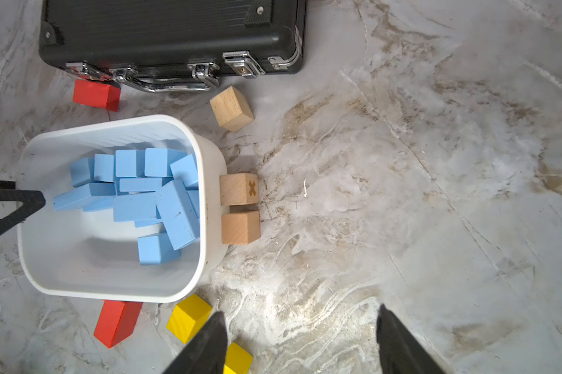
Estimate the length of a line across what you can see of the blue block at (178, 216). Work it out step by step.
Real size ≈ 6.2 cm
Edges: (166, 184), (189, 243)
Size in pixels = √((189 - 166)² + (243 - 184)²) = 63 px
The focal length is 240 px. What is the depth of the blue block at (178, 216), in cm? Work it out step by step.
Depth = focal length · real size / size in pixels = 240 · 6.2 / 63 = 23.6 cm
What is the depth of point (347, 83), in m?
0.246
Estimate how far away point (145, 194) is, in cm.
27.0
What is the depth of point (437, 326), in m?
0.225
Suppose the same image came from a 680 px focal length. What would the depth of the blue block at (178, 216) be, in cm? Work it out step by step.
Depth = focal length · real size / size in pixels = 680 · 6.2 / 63 = 66.9 cm
